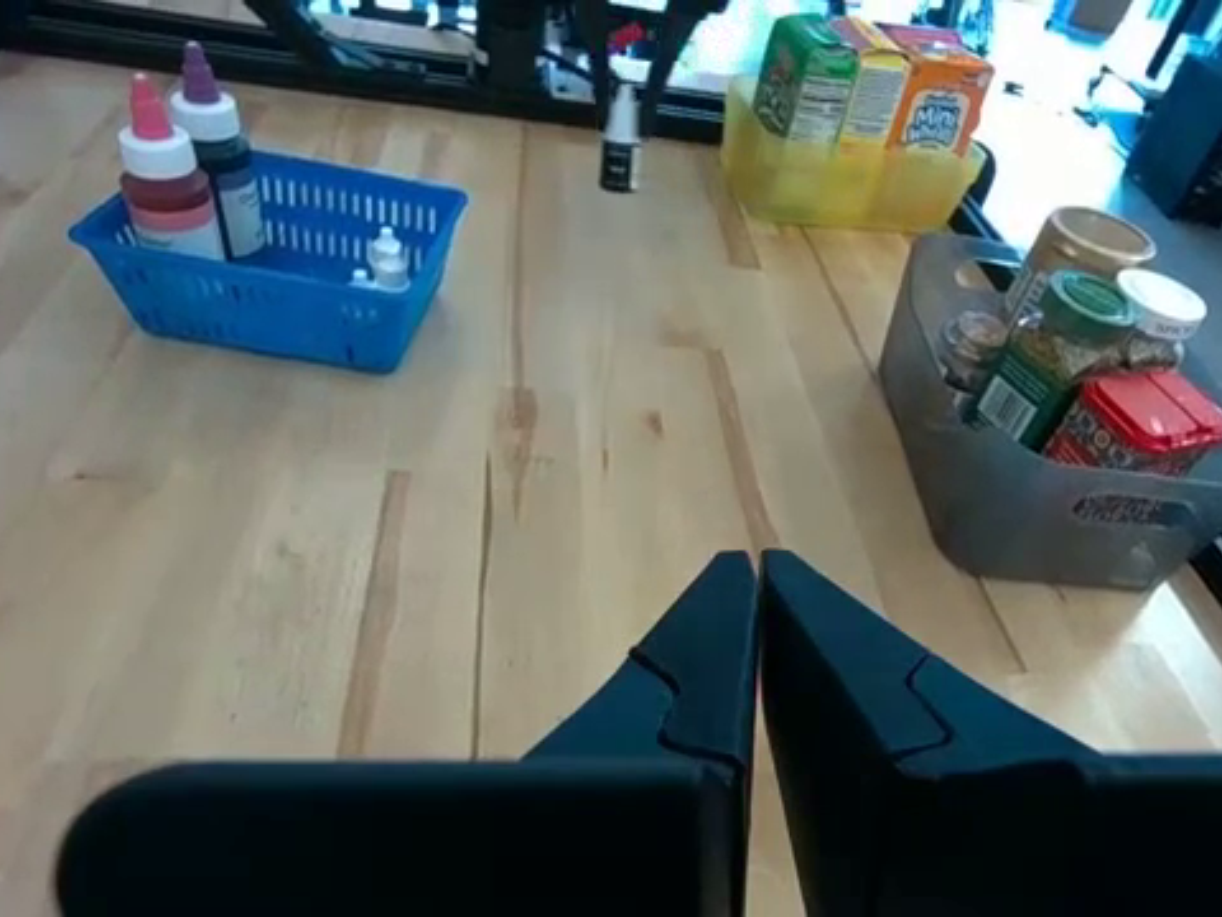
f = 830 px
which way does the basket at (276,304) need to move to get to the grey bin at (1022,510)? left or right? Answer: right
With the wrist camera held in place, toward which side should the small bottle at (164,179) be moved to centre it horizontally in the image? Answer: right
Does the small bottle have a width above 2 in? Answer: Nope
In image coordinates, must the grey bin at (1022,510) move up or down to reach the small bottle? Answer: up
